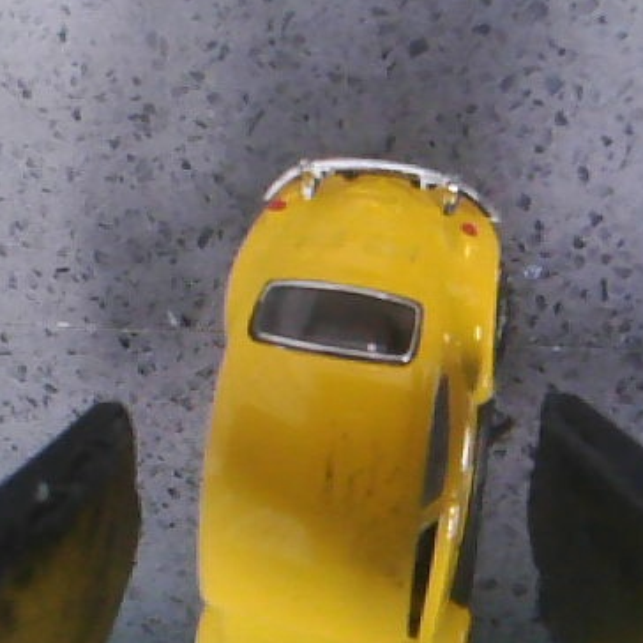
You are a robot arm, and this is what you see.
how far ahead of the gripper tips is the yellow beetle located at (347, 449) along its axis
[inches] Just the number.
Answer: 0.4
